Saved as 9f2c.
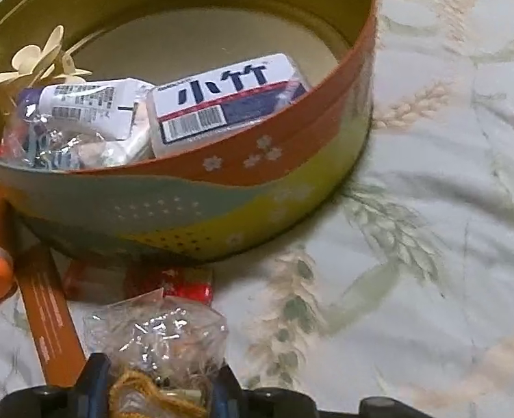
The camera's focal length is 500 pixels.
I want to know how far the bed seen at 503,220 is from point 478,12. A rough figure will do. 8in
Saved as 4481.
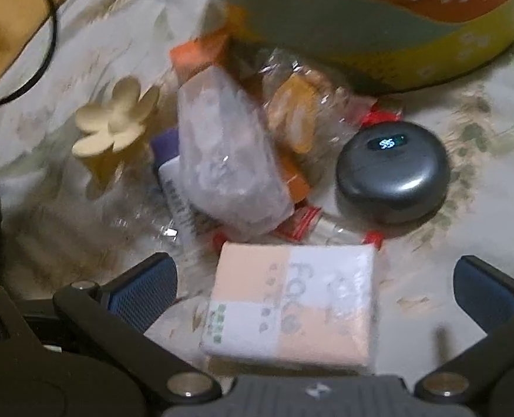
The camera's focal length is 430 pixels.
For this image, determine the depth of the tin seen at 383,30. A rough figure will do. 8in
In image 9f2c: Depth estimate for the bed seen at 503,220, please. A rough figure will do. 10in
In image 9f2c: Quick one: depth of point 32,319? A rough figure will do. 10in
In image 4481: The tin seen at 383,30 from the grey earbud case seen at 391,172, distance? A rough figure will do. 3in
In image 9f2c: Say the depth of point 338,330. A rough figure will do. 9in
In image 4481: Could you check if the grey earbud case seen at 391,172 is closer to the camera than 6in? No
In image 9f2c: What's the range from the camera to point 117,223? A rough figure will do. 9in
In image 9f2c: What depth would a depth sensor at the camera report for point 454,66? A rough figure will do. 13in
